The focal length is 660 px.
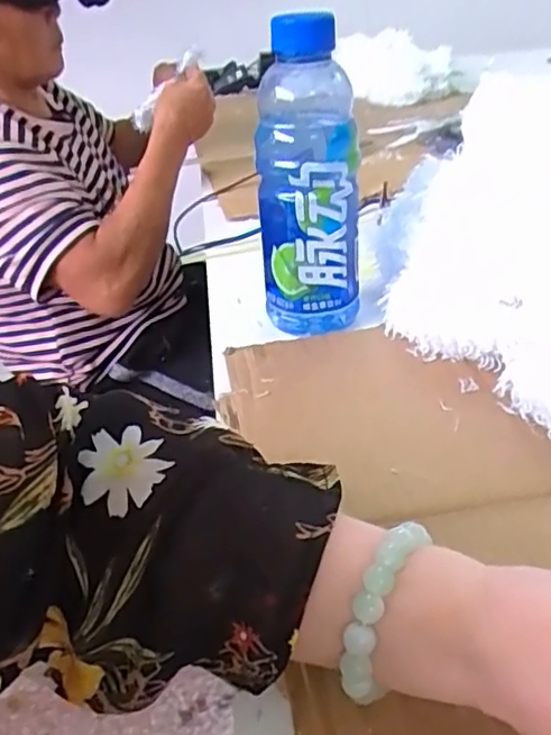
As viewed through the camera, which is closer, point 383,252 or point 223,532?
point 223,532

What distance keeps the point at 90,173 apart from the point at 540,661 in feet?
3.08

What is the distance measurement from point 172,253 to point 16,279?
278 millimetres

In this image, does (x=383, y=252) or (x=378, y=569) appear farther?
(x=383, y=252)

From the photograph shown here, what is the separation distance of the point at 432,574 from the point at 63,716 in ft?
3.63

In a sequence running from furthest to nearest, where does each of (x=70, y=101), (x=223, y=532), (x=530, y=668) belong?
1. (x=70, y=101)
2. (x=223, y=532)
3. (x=530, y=668)

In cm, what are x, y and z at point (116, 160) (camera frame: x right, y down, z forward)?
(-27.4, -35.6, 114.6)

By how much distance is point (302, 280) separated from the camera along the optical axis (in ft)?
1.57

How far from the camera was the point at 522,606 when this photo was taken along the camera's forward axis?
0.654 feet

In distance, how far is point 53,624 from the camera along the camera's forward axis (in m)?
0.28

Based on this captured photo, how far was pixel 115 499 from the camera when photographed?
24.3 cm

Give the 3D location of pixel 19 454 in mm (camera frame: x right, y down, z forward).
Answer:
(-88, 30, 228)

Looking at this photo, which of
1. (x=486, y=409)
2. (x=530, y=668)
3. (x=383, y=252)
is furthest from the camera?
(x=383, y=252)

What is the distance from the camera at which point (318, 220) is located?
456 millimetres

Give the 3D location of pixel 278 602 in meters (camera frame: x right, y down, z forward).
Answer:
(0.001, 0.078, 0.219)

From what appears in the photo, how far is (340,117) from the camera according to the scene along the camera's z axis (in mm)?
458

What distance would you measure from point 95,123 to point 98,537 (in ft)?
3.55

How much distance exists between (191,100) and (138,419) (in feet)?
2.53

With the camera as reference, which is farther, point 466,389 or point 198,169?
point 198,169

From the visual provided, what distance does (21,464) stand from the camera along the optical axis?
0.23 meters

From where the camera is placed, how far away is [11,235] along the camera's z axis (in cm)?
82.2

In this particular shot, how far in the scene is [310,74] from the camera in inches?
17.19
